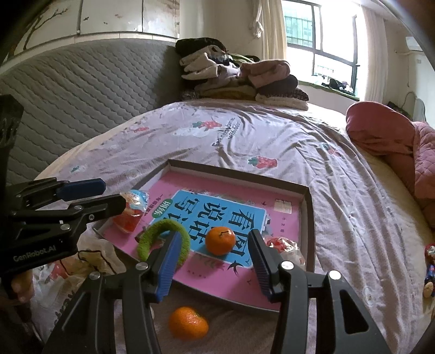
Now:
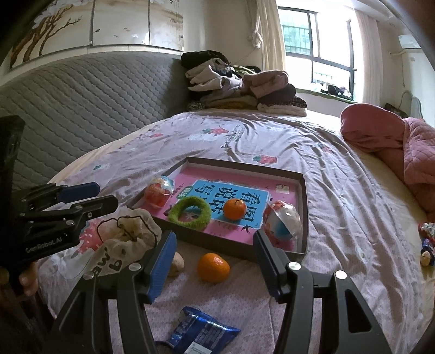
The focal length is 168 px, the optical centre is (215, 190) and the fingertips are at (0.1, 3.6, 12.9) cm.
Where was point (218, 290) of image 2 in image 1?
[194, 346]
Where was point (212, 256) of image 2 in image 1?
[185, 312]
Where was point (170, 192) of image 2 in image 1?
[141, 211]
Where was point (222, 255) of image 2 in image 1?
[200, 307]
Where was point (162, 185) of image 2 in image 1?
[130, 205]
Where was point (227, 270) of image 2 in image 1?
[205, 331]
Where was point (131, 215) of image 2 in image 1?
[91, 249]
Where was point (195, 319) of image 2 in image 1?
out of view
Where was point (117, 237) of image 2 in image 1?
[81, 273]
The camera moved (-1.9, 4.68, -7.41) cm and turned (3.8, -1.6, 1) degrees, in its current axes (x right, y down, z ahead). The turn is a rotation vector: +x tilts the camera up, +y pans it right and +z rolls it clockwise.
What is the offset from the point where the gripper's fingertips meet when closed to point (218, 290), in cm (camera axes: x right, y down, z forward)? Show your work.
Same point in image 1: (194, 346)
Lens distortion: too large to triangulate
Depth ≈ 18.0 cm
Right of the camera ≈ 0.3 cm
Down from the camera ≈ 12.3 cm
Offset = (right, down, depth) − fingertips = (0.3, 12.3, 18.0) − (0.1, 3.6, 12.9) = (0.2, 8.7, 5.1) cm
Between the fingers? no
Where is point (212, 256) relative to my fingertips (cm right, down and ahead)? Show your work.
Same point in image 1: (185, 312)
Lens distortion: too large to triangulate
Depth ≈ 19.1 cm
Right of the camera ≈ -0.4 cm
Down from the camera ≈ 7.9 cm
Offset = (right, down, depth) − fingertips = (-0.4, 7.9, 19.1) − (0.1, 3.6, 12.9) = (-0.5, 4.3, 6.2) cm
Between the fingers? no
